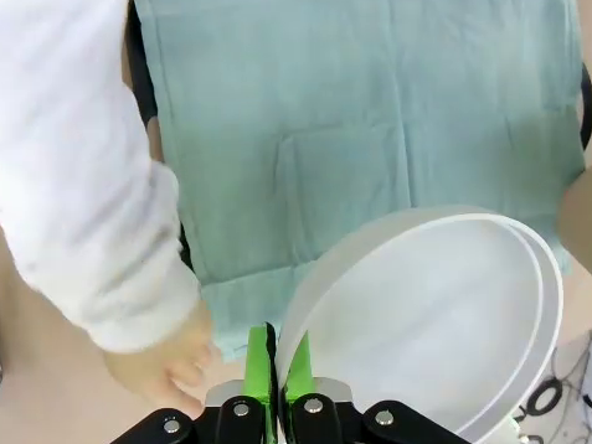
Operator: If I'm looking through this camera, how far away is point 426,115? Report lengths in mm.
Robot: Somewhere near 364 millimeters.
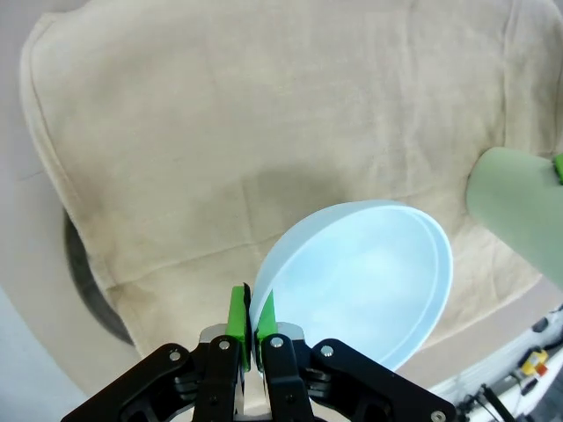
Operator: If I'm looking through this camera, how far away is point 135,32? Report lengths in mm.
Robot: Somewhere near 138 millimeters.
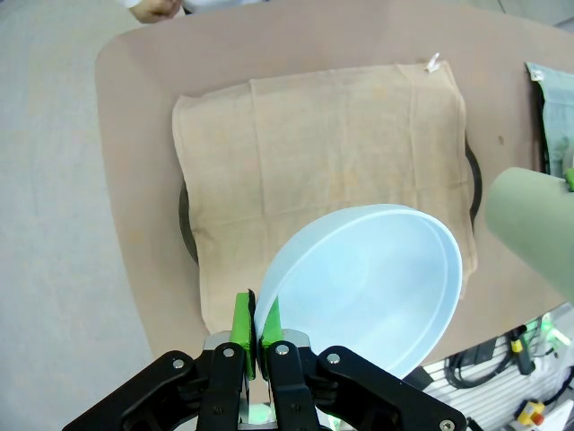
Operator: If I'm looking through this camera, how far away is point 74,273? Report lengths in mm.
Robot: Somewhere near 1257 millimeters.
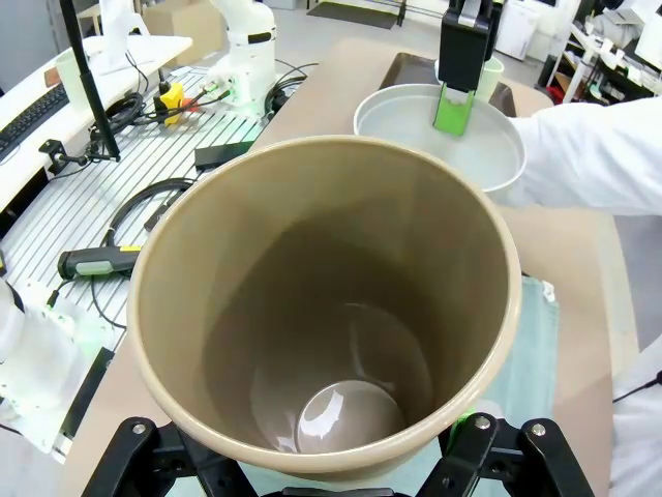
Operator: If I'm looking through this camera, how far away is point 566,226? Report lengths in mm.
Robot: Somewhere near 538 millimeters.
